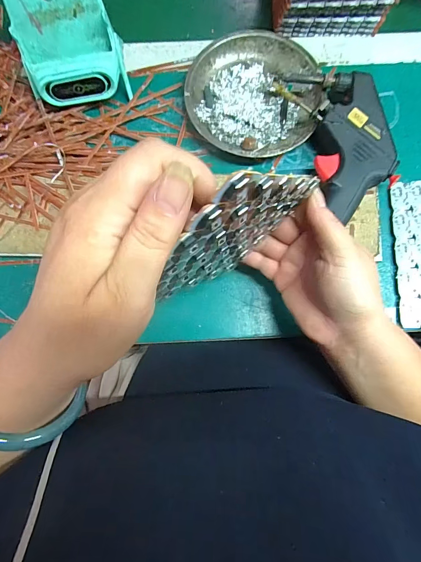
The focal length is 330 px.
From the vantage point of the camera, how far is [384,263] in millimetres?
340

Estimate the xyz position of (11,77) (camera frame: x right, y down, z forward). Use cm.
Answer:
(-21.8, -22.4, 36.5)

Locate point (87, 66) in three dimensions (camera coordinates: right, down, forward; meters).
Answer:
(-0.117, -0.205, 0.317)

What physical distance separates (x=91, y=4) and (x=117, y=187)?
287 mm

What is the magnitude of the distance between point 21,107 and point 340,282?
0.373 m

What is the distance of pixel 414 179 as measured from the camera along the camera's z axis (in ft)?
1.135

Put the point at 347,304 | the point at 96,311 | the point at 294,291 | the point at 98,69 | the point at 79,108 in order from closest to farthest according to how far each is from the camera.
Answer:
the point at 96,311 → the point at 347,304 → the point at 294,291 → the point at 98,69 → the point at 79,108

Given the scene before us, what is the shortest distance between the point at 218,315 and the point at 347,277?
14.0cm

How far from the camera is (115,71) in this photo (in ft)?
1.090

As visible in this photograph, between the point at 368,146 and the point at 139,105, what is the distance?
0.242 meters

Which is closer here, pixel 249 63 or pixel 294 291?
pixel 294 291

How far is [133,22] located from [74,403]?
0.408 metres

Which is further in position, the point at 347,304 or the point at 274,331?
the point at 274,331

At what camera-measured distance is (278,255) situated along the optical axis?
0.956 feet

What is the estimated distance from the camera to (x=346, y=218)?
309 millimetres

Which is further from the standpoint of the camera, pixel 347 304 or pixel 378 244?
pixel 378 244

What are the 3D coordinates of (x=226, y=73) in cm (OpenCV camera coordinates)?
(1.8, -22.9, 36.7)

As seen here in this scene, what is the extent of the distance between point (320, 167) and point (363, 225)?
7.3 centimetres

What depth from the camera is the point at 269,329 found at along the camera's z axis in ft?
1.079

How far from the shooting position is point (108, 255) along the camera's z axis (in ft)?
0.443

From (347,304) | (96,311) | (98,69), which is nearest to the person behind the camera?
(96,311)

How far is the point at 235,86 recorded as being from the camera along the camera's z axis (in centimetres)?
36.4

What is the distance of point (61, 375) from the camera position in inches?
5.79
